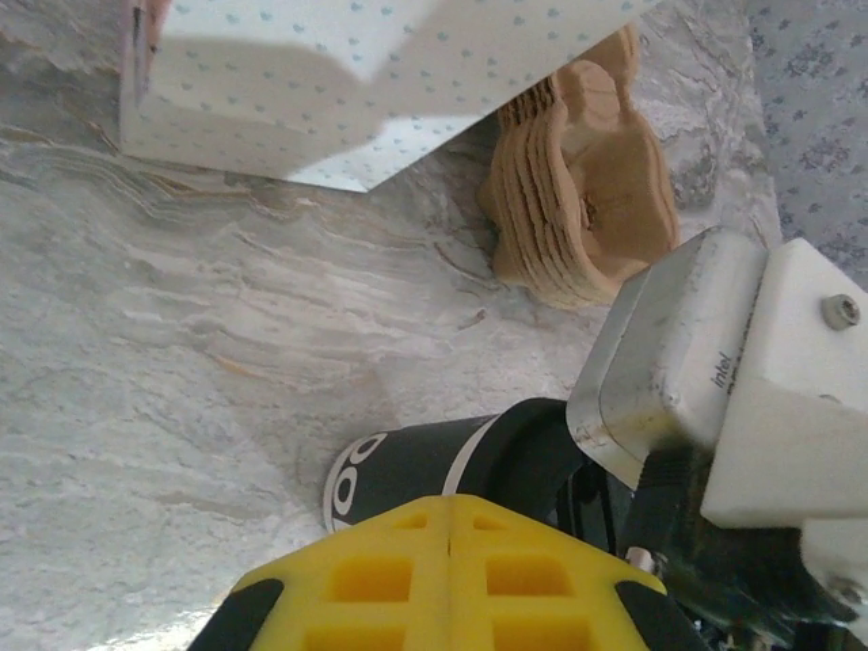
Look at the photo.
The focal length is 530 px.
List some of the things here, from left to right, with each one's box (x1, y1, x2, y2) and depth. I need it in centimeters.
- white box with hearts: [121, 0, 656, 191]; 18.2 cm
- black cup: [324, 399, 585, 532]; 16.4 cm
- brown cardboard cup carrier: [479, 26, 679, 309]; 25.8 cm

